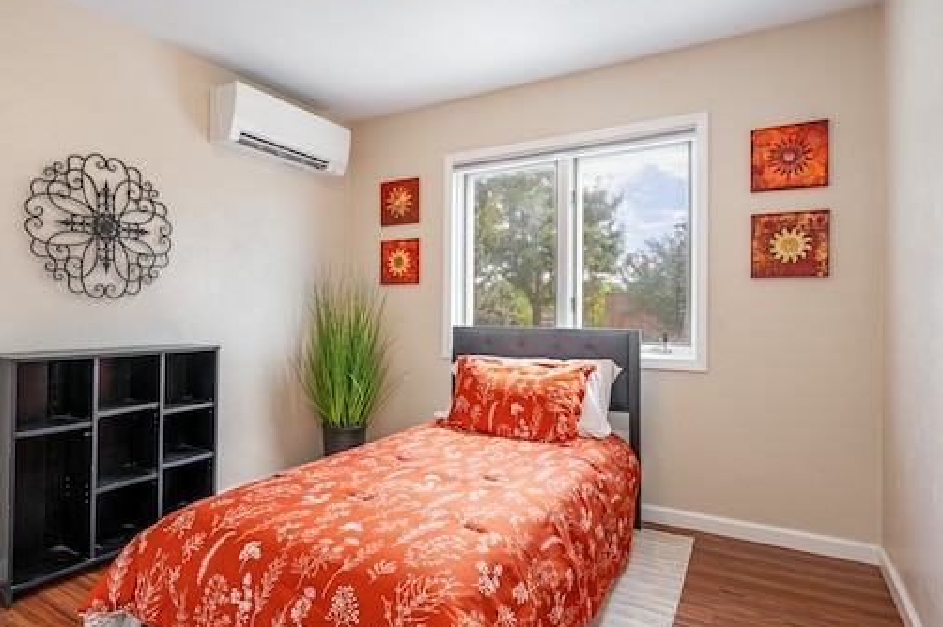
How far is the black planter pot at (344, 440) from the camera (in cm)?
373.4
